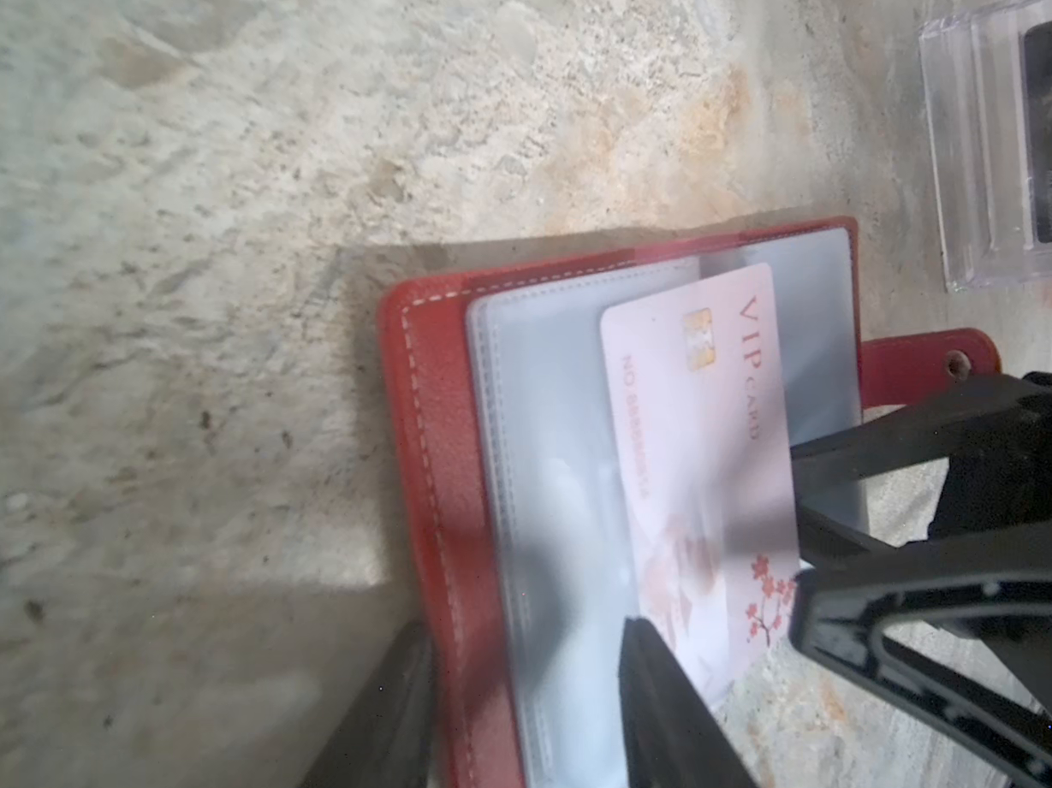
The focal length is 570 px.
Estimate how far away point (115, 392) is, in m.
0.071
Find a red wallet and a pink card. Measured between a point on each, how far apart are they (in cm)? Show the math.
Red wallet: at (907, 367), depth ~ 16.8 cm
Pink card: at (690, 342), depth ~ 12.2 cm
Difference in the image plane ~ 7.8 cm
Depth difference = 16.8 - 12.2 = 4.6 cm
Straight-line distance = sqrt(difference in the image plane**2 + depth difference**2) = sqrt(7.8**2 + 4.6**2) = 9.1 cm
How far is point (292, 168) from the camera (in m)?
0.084
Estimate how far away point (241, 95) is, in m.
0.080
